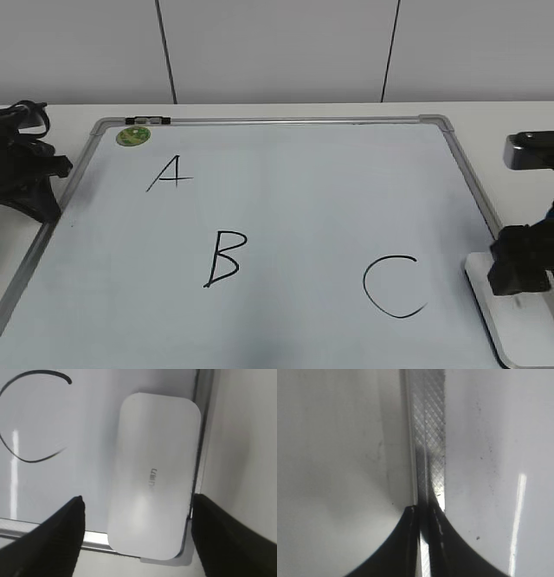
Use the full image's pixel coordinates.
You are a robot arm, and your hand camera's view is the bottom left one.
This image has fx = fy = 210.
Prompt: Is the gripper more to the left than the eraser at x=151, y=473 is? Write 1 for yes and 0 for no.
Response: 1

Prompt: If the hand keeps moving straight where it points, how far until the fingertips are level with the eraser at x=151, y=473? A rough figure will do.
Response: Around 0.04 metres.

